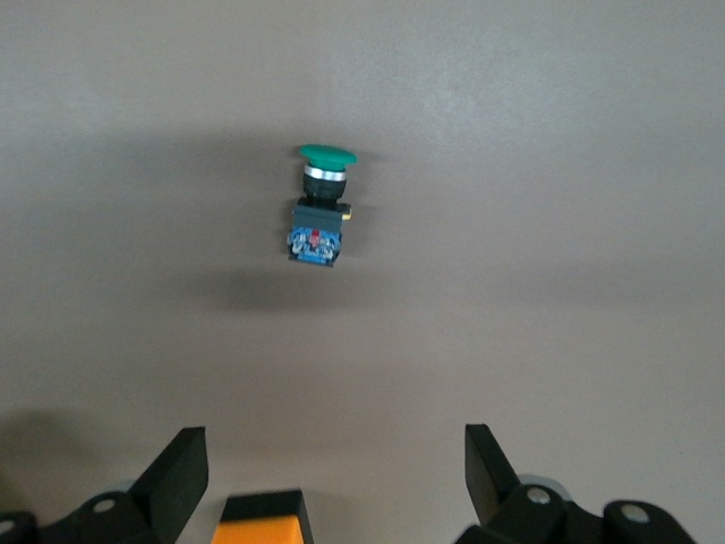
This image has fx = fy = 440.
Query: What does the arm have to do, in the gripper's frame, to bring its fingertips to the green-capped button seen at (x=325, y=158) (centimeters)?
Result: 1.3 cm left, 11.9 cm up, 12.6 cm forward
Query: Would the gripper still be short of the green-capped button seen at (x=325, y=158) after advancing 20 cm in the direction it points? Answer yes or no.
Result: no
